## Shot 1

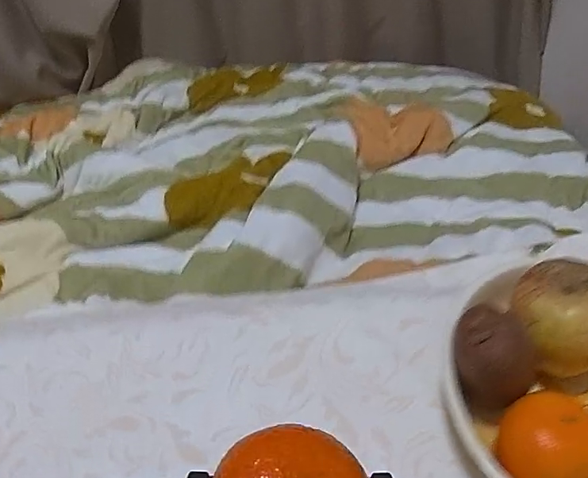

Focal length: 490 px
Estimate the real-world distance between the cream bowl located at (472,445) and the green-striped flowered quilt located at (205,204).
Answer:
About 56.7 centimetres.
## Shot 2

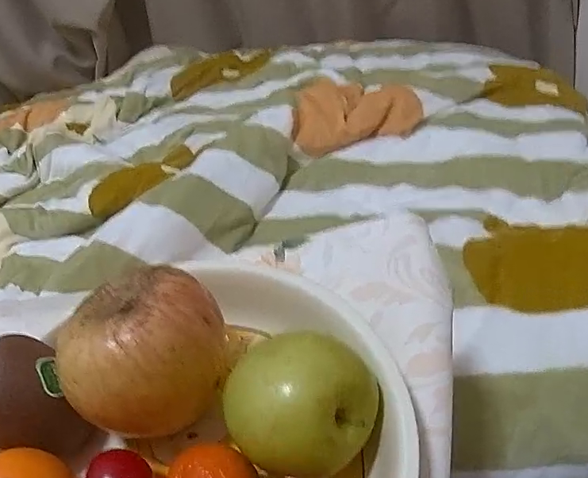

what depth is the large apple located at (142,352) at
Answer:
About 16.1 centimetres.
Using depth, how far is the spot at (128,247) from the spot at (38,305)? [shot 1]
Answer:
About 15.6 centimetres.
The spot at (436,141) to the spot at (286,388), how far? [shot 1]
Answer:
About 69.3 centimetres.
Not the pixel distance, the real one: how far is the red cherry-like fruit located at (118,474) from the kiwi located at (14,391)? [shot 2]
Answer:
About 5.9 centimetres.
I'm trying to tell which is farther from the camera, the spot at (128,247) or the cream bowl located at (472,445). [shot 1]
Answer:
The spot at (128,247).
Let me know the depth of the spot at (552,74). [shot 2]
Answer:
About 88.0 centimetres.
